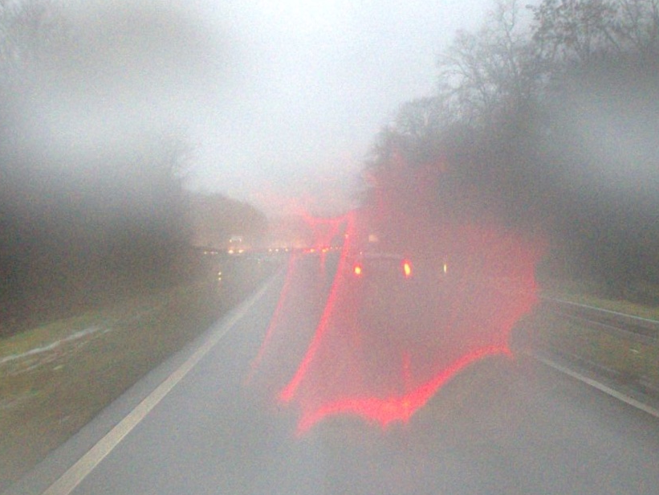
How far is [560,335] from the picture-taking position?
22.1 m

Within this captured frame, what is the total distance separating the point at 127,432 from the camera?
35.8 feet

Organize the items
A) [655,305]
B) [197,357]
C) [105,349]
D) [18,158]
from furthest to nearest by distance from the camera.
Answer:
[18,158] → [655,305] → [105,349] → [197,357]

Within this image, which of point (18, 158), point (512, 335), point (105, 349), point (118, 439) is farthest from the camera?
point (18, 158)

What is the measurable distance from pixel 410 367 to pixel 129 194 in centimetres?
2666

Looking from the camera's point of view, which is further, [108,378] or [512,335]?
[512,335]

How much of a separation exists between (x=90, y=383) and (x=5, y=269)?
1797 centimetres

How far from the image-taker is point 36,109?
1481 inches

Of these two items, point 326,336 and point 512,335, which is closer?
point 512,335

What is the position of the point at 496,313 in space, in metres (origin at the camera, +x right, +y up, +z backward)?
(3.75, -1.43, -29.13)

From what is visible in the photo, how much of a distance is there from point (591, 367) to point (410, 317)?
461 inches

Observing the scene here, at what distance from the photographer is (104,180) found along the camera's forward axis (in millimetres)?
50420

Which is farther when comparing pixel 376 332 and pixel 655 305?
pixel 376 332

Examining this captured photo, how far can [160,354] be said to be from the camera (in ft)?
62.4

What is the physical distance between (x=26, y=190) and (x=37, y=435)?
91.4 ft

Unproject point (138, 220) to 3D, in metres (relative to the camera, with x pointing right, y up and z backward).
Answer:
(-7.89, 1.05, -53.60)

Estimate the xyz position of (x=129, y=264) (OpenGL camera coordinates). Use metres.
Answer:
(-8.29, -0.69, -53.92)

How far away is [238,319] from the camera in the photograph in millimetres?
28362

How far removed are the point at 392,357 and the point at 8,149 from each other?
14973 millimetres

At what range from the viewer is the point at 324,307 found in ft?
96.0

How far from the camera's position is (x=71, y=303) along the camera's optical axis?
34422 millimetres

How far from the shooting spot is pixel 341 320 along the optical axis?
1147 inches

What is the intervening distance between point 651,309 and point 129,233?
105 feet
